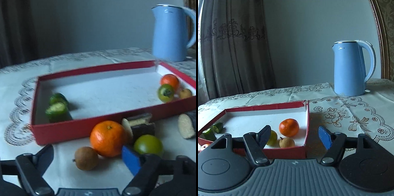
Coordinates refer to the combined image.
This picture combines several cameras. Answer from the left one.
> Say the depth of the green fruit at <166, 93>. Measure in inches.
9.6
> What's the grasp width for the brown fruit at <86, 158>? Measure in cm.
2.5
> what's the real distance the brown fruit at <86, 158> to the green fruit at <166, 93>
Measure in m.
0.184
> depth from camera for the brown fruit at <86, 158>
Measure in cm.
14.9
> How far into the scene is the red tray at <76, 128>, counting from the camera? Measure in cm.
18.6
